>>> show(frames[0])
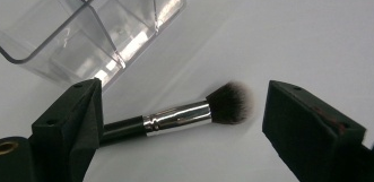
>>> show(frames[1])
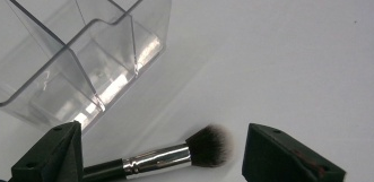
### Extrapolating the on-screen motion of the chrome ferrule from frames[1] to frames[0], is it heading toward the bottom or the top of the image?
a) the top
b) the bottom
a

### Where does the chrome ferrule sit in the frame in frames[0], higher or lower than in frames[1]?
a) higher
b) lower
a

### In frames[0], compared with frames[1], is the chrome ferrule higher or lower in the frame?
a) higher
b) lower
a

